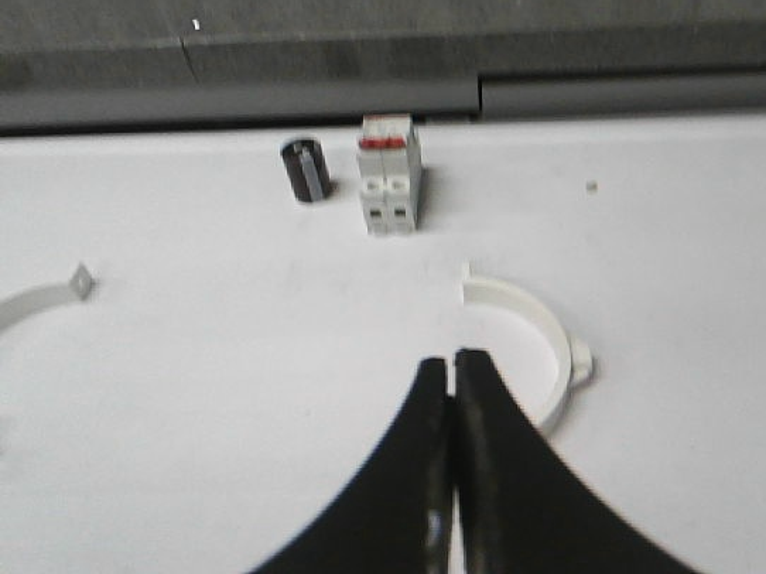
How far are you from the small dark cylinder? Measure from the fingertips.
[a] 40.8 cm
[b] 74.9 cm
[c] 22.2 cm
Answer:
a
